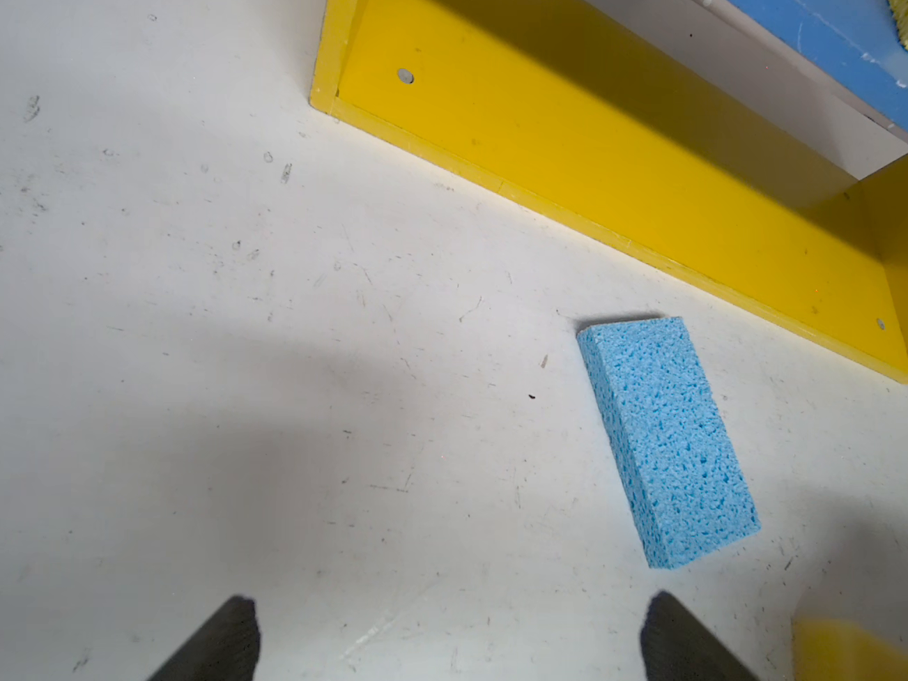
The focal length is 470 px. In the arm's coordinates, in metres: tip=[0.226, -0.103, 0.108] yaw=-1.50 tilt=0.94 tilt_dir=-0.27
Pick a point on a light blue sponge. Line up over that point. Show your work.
Light blue sponge: pixel (667, 441)
Where the gripper would land: (339, 587)
Error right in the picture: about 0.166 m
Error up in the picture: about 0.062 m
Picture right, in the arm's axes = (cos(yaw), sin(yaw)) = (cos(-1.50), sin(-1.50)) = (0.071, -0.997)
Picture up, in the arm's axes = (-sin(yaw), cos(yaw)) = (0.997, 0.071)
Move = error right * picture right + error up * picture up = 0.166 * (0.071, -0.997) + 0.062 * (0.997, 0.071) = (0.074, -0.161) m
New position = tip + move = (0.226, -0.103) + (0.074, -0.161) = (0.300, -0.264) m
Length of the move = sqrt(0.074^2 + (-0.161)^2) = 0.177 m
Lined up already (within 0.02 m)? 0.177 >= 0.02, so no
